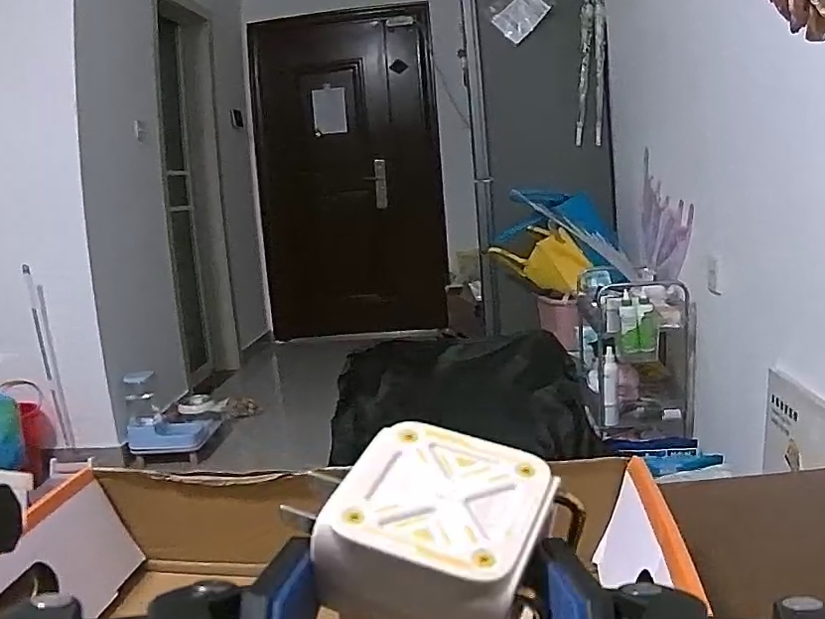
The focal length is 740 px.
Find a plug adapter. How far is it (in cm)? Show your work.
Pixel: (442, 543)
Edges: (326, 504), (524, 573)
Size in the image = √((524 - 326)² + (573 - 504)²) = 210 px
True size ≈ 3.8 cm
Distance from the camera = focal length · true size / size in the image = 740 · 3.8 / 210 = 13.4 cm
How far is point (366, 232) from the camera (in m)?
4.575
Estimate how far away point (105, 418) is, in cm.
264.4
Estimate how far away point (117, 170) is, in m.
2.744
